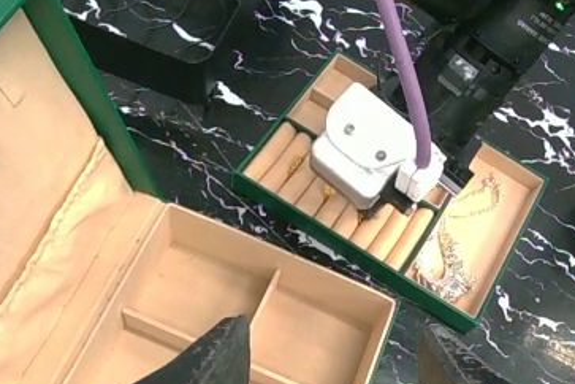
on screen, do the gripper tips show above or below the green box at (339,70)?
below
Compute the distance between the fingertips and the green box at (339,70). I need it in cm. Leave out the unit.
43.4
